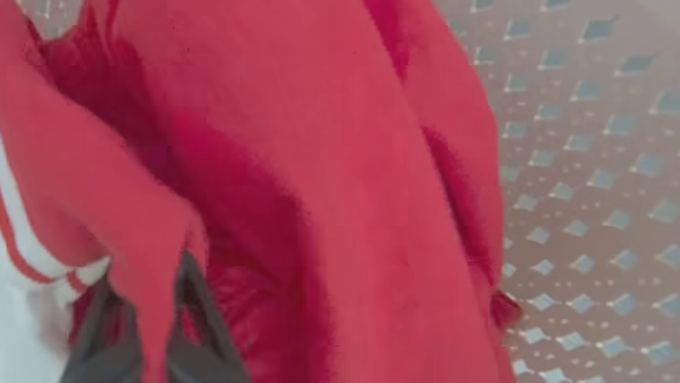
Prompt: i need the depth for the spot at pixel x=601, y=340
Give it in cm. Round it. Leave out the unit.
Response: 20

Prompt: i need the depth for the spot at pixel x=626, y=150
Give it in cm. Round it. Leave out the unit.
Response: 19

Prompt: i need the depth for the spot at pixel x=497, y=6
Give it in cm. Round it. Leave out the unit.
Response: 19

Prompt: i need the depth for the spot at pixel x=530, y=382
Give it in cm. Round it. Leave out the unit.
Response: 21

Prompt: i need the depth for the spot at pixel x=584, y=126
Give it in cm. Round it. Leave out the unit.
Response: 20

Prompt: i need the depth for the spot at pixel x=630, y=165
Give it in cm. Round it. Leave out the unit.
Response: 19

